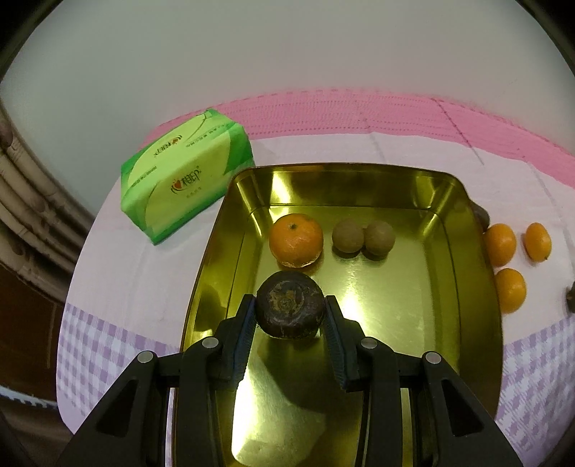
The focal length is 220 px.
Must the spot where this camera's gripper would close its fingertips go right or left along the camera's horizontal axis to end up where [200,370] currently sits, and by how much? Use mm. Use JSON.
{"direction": "left", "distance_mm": 28}

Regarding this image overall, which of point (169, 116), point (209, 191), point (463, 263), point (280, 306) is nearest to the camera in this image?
point (280, 306)

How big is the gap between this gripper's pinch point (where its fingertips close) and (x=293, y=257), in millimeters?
29

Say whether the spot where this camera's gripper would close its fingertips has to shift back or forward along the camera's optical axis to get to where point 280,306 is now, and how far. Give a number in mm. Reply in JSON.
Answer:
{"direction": "back", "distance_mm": 30}

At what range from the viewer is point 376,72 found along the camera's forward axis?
0.264m

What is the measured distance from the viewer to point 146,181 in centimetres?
16.0

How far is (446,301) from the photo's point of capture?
12.5cm

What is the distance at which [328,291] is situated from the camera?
0.482ft

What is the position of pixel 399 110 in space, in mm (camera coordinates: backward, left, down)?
(-253, -164, -196)

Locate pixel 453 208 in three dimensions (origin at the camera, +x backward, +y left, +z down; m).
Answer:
(-0.136, -0.128, -0.027)

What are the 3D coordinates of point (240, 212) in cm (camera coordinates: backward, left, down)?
(-16.6, 3.7, -2.3)

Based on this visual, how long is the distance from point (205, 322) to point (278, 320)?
0.173ft

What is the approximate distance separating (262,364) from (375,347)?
8.7 cm

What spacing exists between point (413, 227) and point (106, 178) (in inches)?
32.60

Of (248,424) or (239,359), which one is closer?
(239,359)

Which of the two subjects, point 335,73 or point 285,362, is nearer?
point 285,362

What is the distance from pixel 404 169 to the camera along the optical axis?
0.133 m

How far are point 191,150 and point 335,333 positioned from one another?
0.177 meters

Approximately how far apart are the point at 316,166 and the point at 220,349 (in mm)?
127

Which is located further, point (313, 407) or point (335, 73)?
point (335, 73)

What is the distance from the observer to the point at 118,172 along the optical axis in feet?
1.675

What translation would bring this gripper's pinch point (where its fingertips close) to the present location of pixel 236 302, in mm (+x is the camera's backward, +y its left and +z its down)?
(-21, 37, 8)

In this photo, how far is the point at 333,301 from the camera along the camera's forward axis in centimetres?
10.4

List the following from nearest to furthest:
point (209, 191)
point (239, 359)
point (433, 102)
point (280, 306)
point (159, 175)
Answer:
1. point (239, 359)
2. point (280, 306)
3. point (159, 175)
4. point (209, 191)
5. point (433, 102)

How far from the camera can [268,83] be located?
312 millimetres

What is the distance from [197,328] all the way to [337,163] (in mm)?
139

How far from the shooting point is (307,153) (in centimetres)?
22.7
